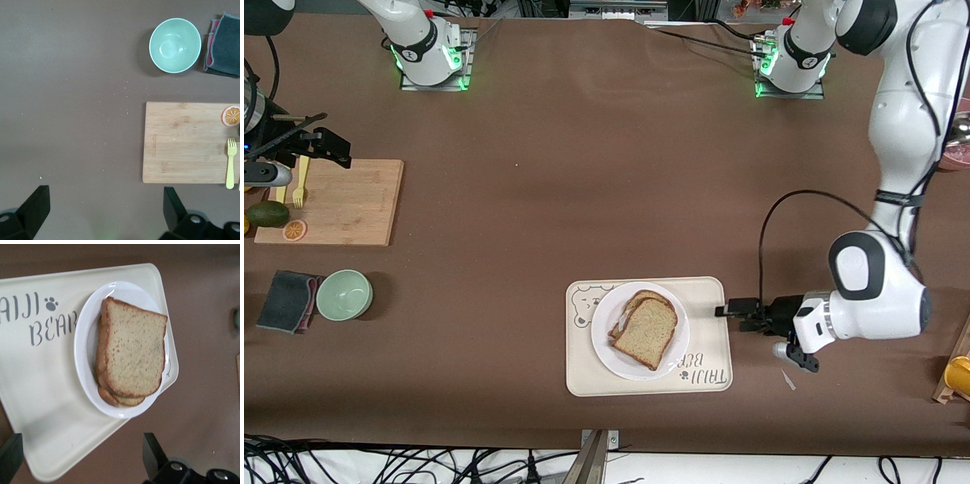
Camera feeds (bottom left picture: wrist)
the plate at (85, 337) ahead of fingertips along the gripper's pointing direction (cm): 15.6
